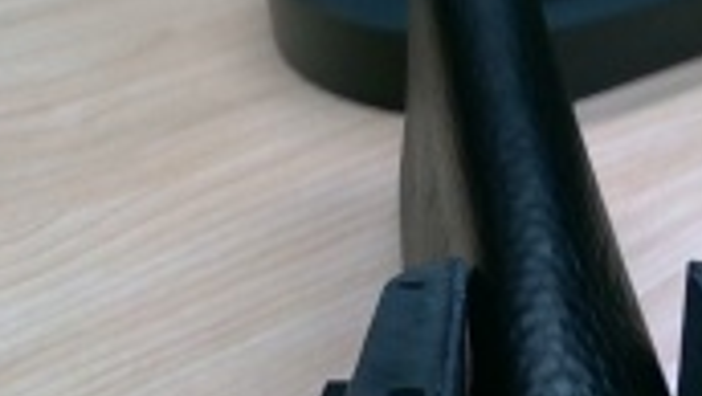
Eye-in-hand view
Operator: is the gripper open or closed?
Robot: open
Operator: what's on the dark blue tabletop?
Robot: the tabletop isn't dark blue, it's light wood
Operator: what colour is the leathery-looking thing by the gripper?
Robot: black
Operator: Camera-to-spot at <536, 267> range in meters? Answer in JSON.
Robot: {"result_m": 0.10}
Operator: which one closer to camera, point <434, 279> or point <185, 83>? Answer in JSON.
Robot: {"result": "point <434, 279>"}
